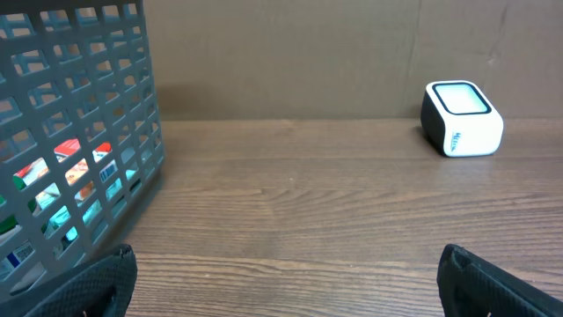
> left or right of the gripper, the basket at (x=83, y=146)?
left
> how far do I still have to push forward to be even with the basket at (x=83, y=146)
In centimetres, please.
about 16.5 cm
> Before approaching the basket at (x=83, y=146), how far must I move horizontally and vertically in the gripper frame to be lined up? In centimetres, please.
left: 18.1 cm and down: 3.1 cm
